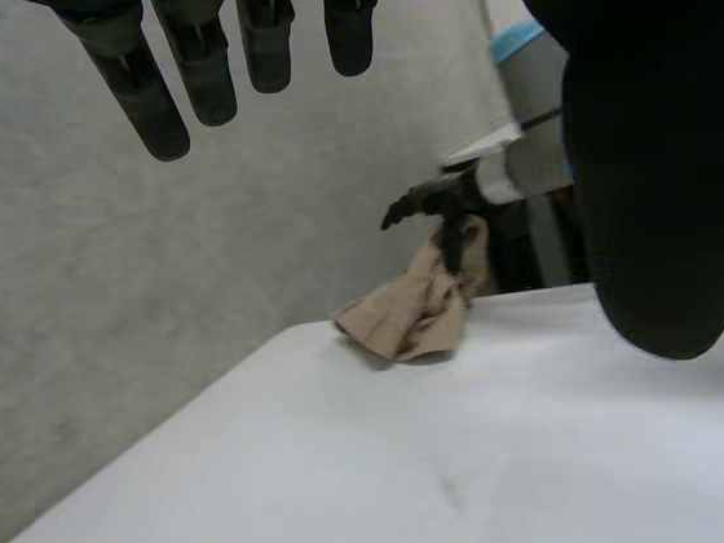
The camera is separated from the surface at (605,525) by 12.9 in.
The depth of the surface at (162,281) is 31.5 in.
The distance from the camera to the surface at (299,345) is 34.5 in.
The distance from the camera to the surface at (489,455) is 16.9 in.
